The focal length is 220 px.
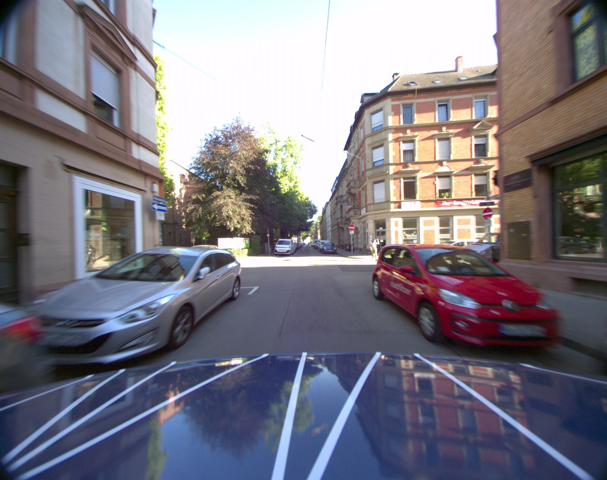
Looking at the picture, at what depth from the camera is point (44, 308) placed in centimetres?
284

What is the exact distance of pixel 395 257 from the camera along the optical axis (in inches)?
185

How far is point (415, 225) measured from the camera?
2352 centimetres

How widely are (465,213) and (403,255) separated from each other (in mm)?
19856

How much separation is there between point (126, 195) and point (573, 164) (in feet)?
39.8

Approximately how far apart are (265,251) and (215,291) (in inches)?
993

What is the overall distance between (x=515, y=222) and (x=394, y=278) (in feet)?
16.3

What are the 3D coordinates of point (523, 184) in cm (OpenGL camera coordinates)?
(622, 156, -615)

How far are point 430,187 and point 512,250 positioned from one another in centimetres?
1534

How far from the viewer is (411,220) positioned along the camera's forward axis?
816 inches

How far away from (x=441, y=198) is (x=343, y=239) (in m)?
17.2

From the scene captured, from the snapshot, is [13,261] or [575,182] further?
[575,182]

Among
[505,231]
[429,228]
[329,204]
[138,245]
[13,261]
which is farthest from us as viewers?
[329,204]

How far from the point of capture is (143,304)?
121 inches

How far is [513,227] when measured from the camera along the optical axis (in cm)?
646

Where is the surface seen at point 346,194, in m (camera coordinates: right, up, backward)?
(6.61, 6.94, -33.55)

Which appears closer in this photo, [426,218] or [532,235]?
[532,235]

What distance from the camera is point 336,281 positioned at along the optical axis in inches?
353

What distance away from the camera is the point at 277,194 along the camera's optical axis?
31585 mm

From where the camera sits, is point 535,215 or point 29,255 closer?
point 29,255

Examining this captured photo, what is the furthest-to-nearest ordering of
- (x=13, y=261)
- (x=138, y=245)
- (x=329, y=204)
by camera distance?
(x=329, y=204) → (x=138, y=245) → (x=13, y=261)

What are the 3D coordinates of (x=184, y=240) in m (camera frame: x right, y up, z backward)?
(-22.25, -0.16, -40.84)

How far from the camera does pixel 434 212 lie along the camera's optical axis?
65.0 feet
